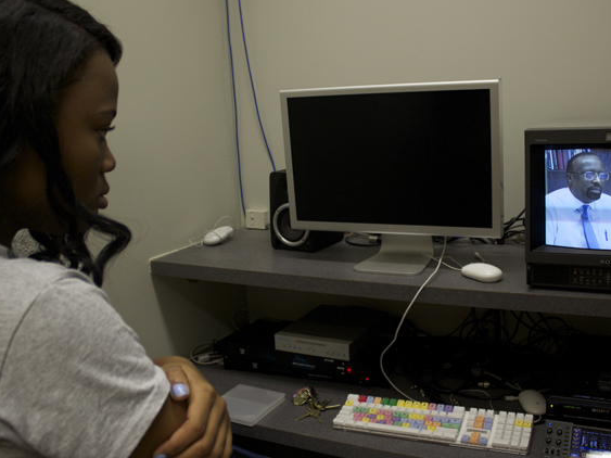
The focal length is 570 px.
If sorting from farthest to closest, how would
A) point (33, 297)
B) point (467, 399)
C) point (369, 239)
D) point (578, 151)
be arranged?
point (369, 239) > point (467, 399) > point (578, 151) > point (33, 297)

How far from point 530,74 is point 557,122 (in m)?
0.26

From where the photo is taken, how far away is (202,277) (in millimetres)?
1662

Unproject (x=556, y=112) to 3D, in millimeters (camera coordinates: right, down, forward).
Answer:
(725, -337, 1621)

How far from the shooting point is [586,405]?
1.21 m

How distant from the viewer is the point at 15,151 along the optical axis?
0.64m

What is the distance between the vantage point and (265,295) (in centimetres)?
217

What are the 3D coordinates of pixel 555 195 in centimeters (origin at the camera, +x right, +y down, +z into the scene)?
(55, -7, 124)

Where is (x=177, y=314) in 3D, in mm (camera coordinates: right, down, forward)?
(-423, 282, 1904)

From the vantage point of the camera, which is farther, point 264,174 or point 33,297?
point 264,174

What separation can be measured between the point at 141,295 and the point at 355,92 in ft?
2.91

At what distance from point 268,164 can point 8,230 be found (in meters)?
1.38

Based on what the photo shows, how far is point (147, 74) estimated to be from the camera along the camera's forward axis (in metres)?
1.71

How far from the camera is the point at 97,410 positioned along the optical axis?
59 centimetres

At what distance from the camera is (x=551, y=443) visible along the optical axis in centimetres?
118

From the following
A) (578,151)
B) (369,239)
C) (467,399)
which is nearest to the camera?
(578,151)

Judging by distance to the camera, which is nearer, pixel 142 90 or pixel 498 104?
pixel 498 104

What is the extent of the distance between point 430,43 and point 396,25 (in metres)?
0.12

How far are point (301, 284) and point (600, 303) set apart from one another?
0.71m

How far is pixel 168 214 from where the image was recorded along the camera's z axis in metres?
1.82

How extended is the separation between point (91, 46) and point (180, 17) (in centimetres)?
120

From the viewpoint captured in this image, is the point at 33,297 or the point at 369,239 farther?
the point at 369,239

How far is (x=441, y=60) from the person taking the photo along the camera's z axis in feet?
5.67
